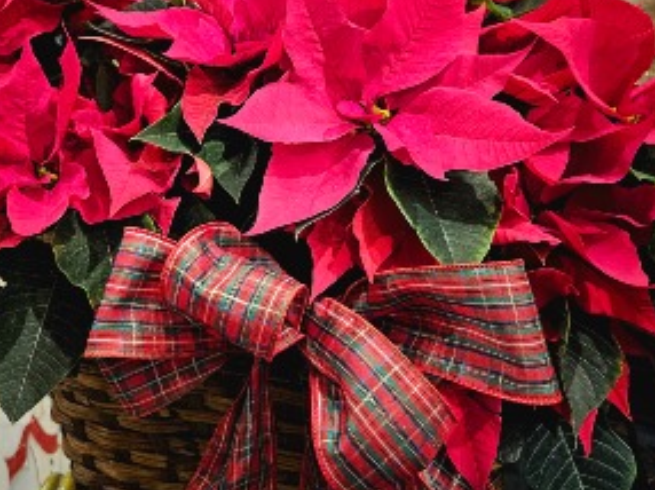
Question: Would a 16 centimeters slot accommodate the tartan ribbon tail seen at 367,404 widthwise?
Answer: yes

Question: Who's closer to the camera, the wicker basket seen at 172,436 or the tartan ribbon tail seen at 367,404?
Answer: the tartan ribbon tail

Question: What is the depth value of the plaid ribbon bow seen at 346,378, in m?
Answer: about 0.659 meters

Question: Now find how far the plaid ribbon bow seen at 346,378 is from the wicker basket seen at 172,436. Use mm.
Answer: about 203 millimeters

